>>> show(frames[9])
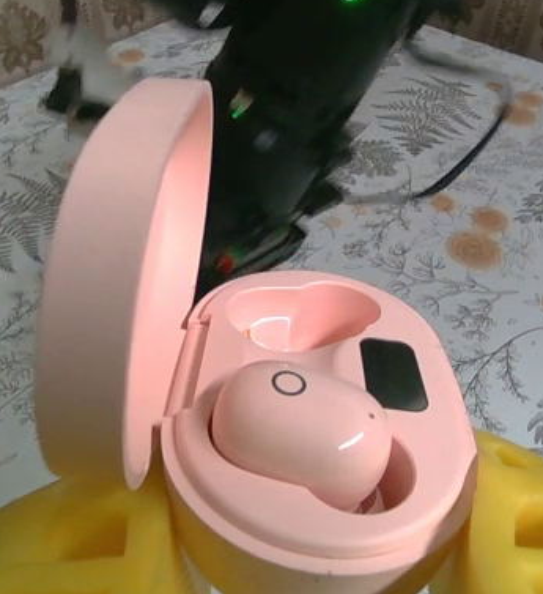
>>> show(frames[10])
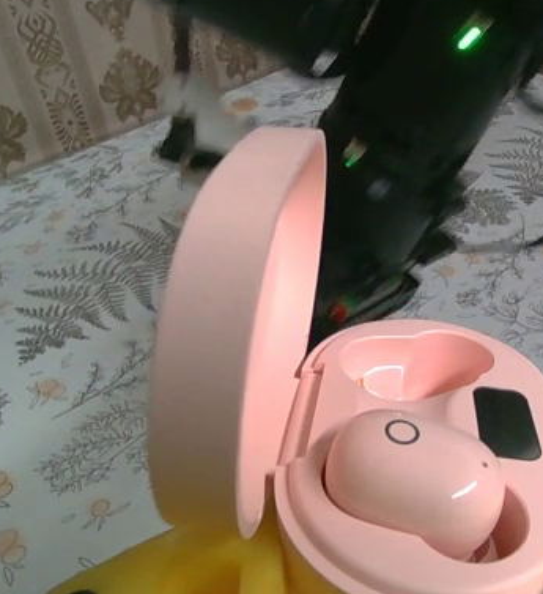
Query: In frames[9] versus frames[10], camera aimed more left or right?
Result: Right
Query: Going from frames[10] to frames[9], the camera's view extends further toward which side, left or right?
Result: Right
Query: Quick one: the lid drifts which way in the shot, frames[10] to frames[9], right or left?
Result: Left
